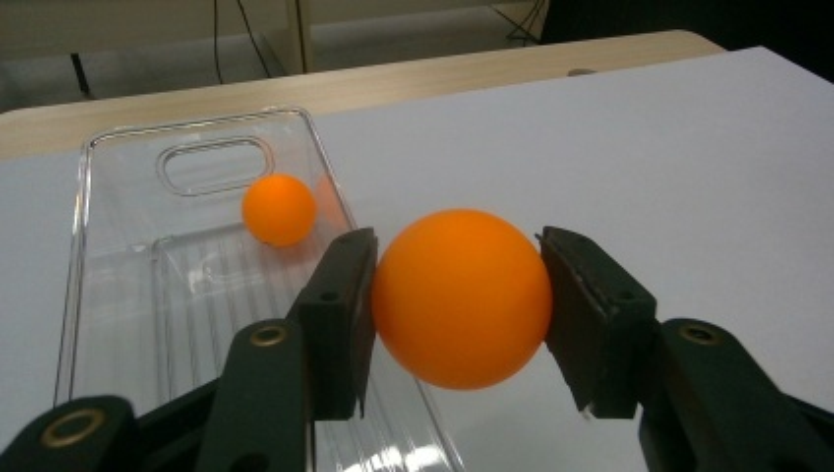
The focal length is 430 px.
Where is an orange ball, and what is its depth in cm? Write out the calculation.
Location: (280, 201)
Endpoints: (242, 209), (315, 209)
Span in the image = 315 - 242 = 73 px
Physical span ≈ 3.8 cm
Distance from the camera = focal length × physical span / span in the image = 430 × 3.8 / 73 = 22.4 cm
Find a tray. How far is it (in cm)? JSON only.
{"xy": [178, 280], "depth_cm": 23.1}
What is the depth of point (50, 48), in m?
1.144
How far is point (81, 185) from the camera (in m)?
0.172
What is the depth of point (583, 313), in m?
0.074
